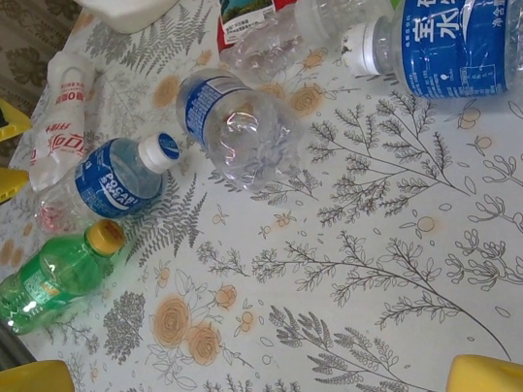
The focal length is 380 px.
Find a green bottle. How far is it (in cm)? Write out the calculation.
Position in the image: (66, 269)
Endpoints: (38, 251), (79, 297)
Span in the image = √((79 − 38)² + (297 − 251)²) = 62 px
True span ≈ 5.4 cm
Distance = focal length × true span / span in the image = 380 × 5.4 / 62 = 33.1 cm
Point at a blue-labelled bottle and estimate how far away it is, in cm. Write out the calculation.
Position in the image: (115, 181)
Endpoints: (90, 154), (125, 214)
Span in the image = √((125 − 90)² + (214 − 154)²) = 69 px
True span ≈ 6.0 cm
Distance = focal length × true span / span in the image = 380 × 6.0 / 69 = 33.0 cm
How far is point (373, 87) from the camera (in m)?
0.262
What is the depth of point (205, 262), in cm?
30.2
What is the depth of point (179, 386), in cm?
28.0
